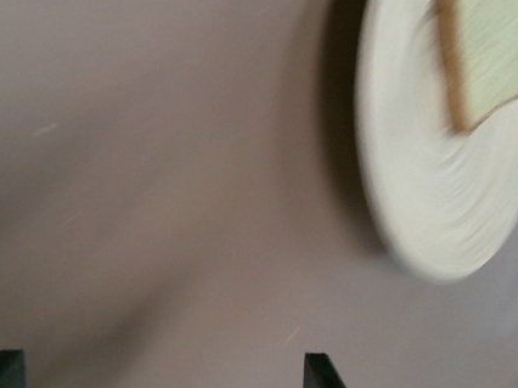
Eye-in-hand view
Q: The plate at (437,167) — how much sideways and how much up or down to line up? Round it.
A: right by 20 centimeters, up by 6 centimeters
Q: From the fingertips, how far forward (along the gripper axis) is the plate at (437,167)? Round it.
A: 20 centimeters
Q: Distance between end-effector fingertips and the bread at (497,46)? Round it.
A: 37 centimeters
